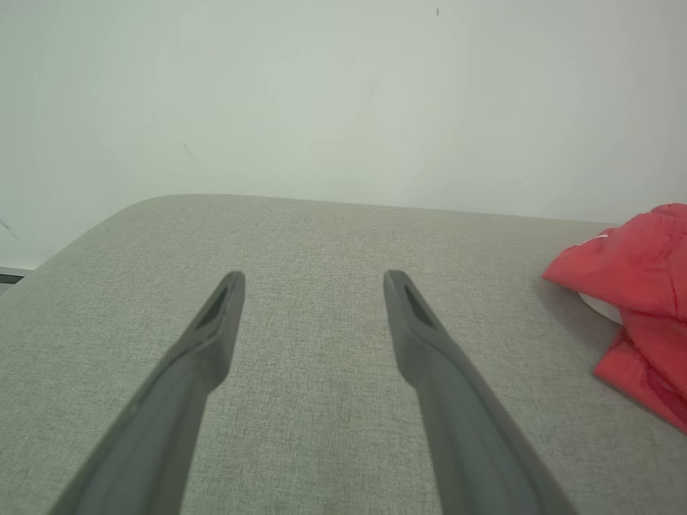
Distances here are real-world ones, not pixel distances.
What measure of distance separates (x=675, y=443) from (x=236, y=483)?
0.821 feet

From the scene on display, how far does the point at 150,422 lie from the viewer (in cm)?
5.9

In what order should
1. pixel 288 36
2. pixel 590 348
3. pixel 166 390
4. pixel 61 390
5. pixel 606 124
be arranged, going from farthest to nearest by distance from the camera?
pixel 606 124, pixel 288 36, pixel 590 348, pixel 61 390, pixel 166 390

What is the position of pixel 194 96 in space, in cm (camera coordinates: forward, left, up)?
(56.3, 24.8, 26.7)

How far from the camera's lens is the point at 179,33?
52.2 cm

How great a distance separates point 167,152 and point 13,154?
0.316 metres

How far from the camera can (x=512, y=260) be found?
14.08 inches

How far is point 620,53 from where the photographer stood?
543mm

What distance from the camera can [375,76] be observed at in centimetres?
55.5

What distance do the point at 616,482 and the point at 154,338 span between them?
29.0 centimetres

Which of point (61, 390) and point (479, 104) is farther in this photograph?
point (479, 104)

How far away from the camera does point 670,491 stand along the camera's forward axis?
0.183 meters

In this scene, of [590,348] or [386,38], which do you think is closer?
[590,348]

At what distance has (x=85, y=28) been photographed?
1.677 feet

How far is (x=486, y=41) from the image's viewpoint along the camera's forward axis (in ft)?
1.758

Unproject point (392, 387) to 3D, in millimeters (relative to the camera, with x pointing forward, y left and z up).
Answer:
(218, -30, -82)

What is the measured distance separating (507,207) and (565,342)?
44.0 cm

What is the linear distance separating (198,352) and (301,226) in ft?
1.050

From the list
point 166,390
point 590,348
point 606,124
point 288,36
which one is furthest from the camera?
point 606,124

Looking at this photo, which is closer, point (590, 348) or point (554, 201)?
point (590, 348)

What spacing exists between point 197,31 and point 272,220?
35.7cm

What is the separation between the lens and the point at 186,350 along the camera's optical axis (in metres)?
0.076

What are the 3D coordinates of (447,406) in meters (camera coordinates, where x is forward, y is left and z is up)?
(0.070, -0.021, -0.030)
